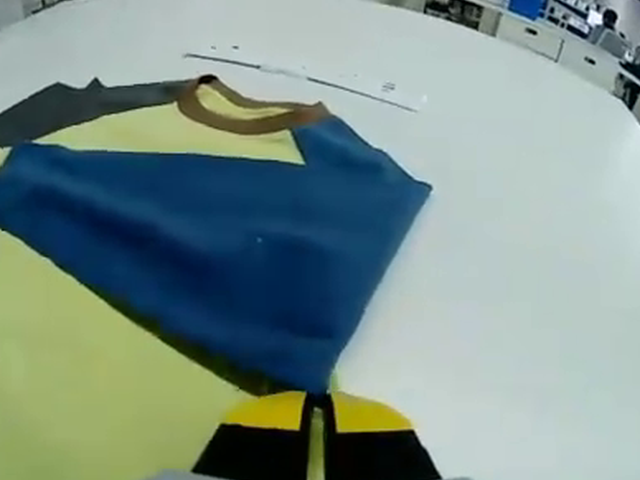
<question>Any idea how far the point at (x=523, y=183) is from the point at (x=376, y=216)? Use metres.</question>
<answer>0.15</answer>
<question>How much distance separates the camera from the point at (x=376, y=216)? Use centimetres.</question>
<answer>19</answer>
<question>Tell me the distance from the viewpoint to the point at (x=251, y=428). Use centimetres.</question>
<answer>8</answer>
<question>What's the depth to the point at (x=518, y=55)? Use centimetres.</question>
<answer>57</answer>
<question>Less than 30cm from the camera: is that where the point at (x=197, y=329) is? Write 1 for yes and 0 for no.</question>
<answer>1</answer>
